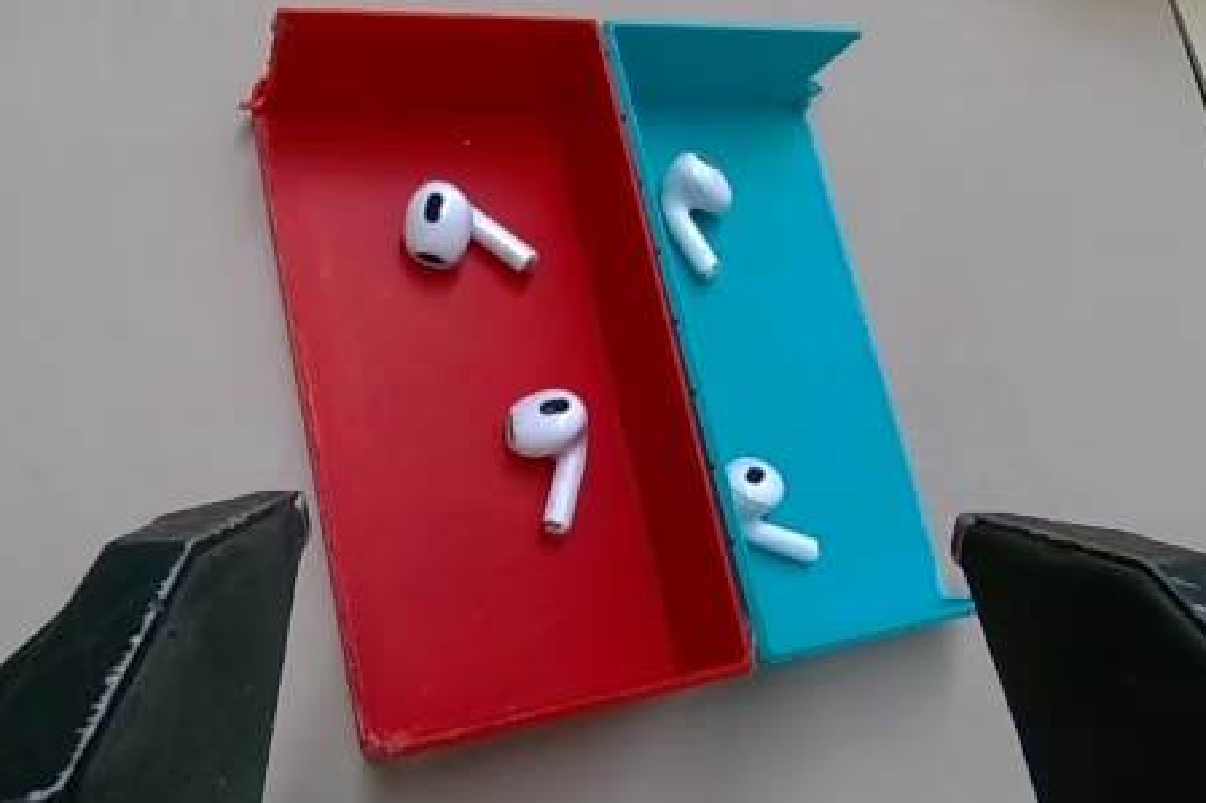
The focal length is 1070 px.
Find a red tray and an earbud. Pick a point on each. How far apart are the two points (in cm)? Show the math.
Red tray: pixel (484, 624), depth ≈ 22.0 cm
Earbud: pixel (444, 221), depth ≈ 23.1 cm
Difference across the image ≈ 8.6 cm
Depth difference = 23.1 - 22.0 = 1.1 cm
Distance = sqrt(difference across the image^2 + depth difference^2) = sqrt(8.6^2 + 1.1^2) = 8.7 cm
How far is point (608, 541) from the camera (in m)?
0.23
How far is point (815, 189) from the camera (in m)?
0.28
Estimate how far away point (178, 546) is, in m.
0.08
